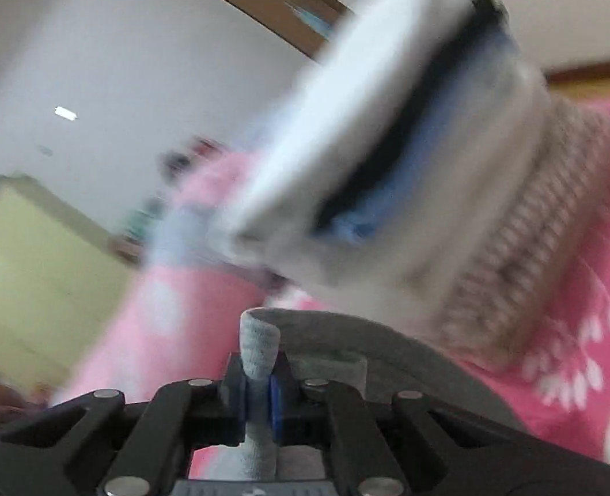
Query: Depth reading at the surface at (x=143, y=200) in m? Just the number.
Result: 2.48
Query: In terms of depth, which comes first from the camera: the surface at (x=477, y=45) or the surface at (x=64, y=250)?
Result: surface at (x=477, y=45)
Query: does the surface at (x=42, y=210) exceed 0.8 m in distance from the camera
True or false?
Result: true
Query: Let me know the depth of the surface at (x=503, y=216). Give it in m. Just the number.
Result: 0.25
